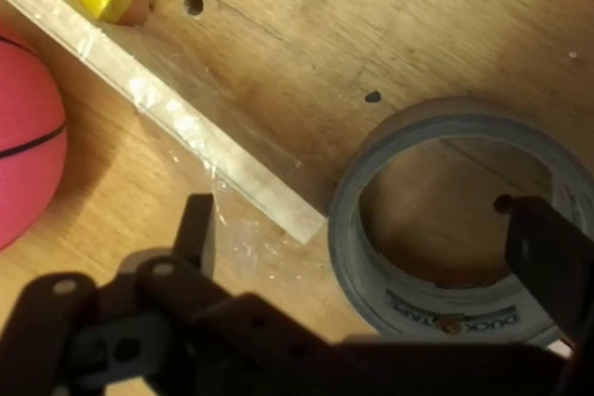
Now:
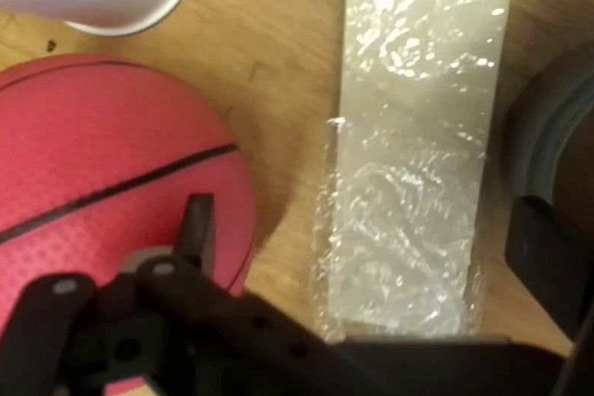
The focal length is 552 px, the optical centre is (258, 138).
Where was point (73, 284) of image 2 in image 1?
on the gripper
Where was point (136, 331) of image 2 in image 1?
on the gripper
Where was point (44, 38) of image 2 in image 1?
out of view
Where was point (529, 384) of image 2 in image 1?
on the gripper
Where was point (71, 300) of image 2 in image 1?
on the gripper
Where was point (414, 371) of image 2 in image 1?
on the gripper
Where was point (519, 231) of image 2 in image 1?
on the gripper
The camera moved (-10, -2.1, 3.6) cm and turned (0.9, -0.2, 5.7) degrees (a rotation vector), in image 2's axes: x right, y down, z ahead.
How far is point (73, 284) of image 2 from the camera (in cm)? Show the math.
Same point in image 1: it moves with the camera, so can't triangulate
Estimated depth ≈ 10.7 cm
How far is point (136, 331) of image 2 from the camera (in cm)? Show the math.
Same point in image 1: it moves with the camera, so can't triangulate
Estimated depth ≈ 11.2 cm
